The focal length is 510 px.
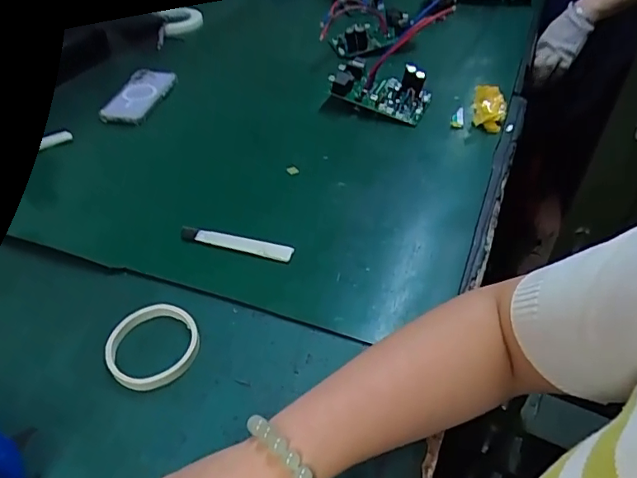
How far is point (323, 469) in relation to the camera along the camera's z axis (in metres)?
0.32

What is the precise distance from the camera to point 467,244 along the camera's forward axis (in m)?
0.59

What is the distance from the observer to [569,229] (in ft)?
1.43

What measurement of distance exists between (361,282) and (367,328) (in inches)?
2.46

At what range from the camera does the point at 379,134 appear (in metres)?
0.75

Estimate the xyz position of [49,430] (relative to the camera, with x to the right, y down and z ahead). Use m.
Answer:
(-0.235, 0.168, 0.449)

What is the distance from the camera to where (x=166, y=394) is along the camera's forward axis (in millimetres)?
470

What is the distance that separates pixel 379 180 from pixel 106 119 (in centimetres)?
45.8

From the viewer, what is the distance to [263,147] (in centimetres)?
70.2

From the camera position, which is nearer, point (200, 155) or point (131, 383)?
point (131, 383)

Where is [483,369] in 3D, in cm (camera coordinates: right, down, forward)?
(11.3, 9.0, 35.2)

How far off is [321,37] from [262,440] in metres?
0.79

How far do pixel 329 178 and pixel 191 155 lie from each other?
0.23 metres

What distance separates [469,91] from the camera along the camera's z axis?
2.623 feet

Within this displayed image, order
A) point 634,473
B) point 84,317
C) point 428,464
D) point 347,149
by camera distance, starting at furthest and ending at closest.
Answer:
1. point 347,149
2. point 84,317
3. point 428,464
4. point 634,473

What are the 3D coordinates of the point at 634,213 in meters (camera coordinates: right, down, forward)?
(0.250, -0.021, 0.405)

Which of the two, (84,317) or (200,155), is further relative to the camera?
(200,155)

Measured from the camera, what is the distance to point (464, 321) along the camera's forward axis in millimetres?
366

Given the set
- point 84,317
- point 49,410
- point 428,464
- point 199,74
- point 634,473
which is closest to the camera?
point 634,473

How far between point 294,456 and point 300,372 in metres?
0.17

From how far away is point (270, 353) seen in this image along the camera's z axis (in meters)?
0.50

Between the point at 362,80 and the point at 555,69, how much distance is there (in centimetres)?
41.3

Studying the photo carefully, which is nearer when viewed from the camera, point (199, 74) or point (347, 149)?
point (347, 149)
